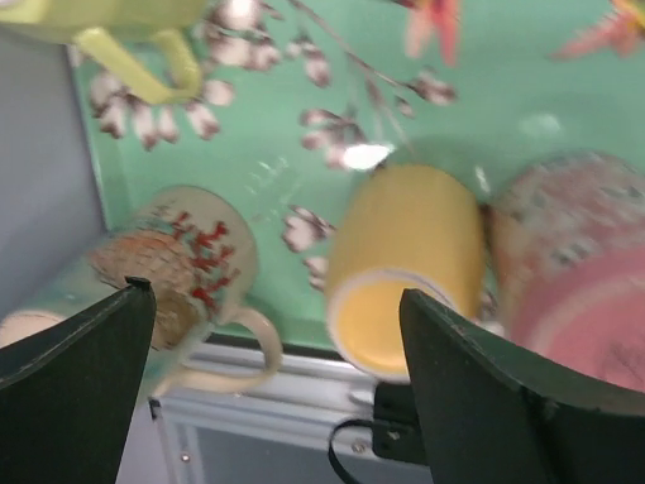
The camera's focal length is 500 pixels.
> Compared with the pink mug seen at (595, 248), which side edge of the frame is the cream mug seen at (190, 244) closer to, left or right?
1: right
2: left
2
> Suppose a laser rangefinder on the camera measures both. Which reflection returns later, the cream mug seen at (190, 244) or the pink mug seen at (595, 248)?
1: the pink mug
2: the cream mug
2
> A laser rangefinder at the camera fires one pulse that strikes both the pink mug seen at (595, 248) and the cream mug seen at (190, 244). Does the reflection off the pink mug seen at (595, 248) come back later?
1: no
2: yes
1
> If the photo were rotated 360 degrees, which side would the cream mug seen at (190, 244) end up on, right or left?
1: left
2: right
1
> From the wrist camera's view, which side of the pink mug seen at (595, 248) faces toward the gripper: left or right?
1: left
2: right
1
